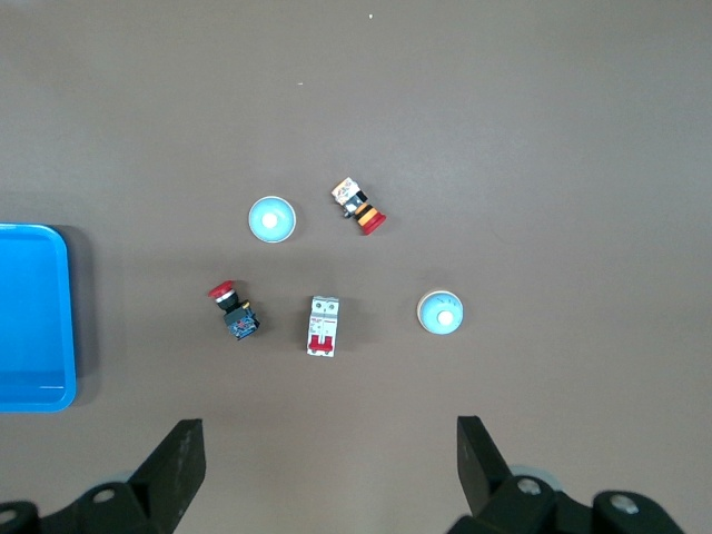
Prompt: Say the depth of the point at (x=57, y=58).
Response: 56.1 cm

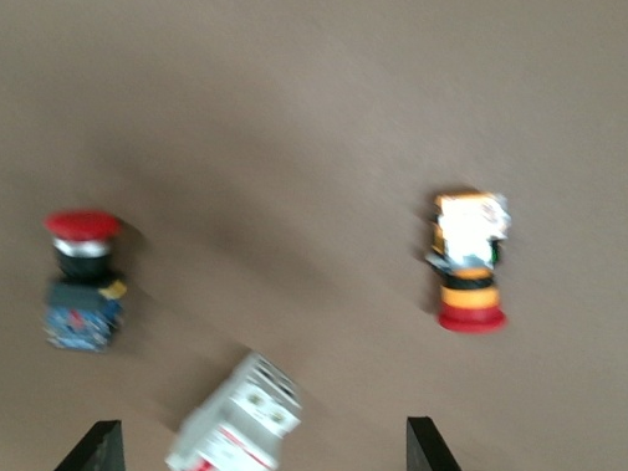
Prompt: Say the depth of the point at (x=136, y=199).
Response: 28.4 cm

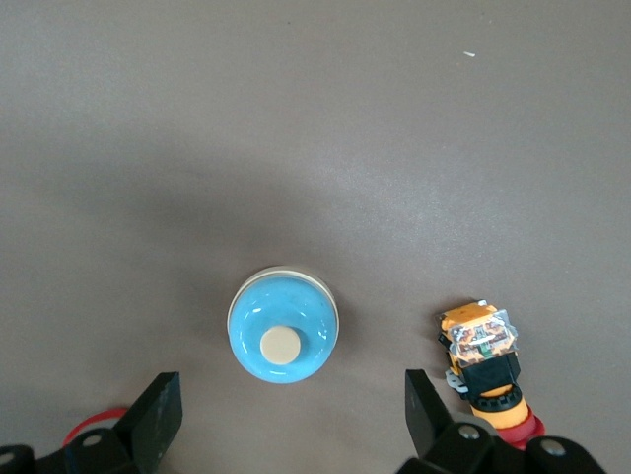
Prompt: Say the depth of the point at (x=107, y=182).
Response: 21.9 cm

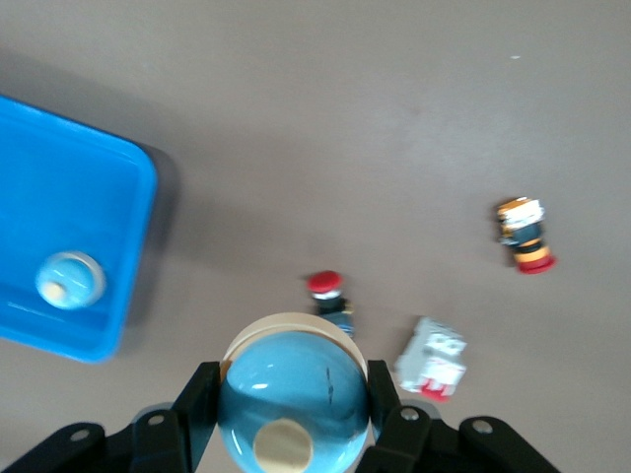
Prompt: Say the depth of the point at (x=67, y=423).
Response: 50.1 cm

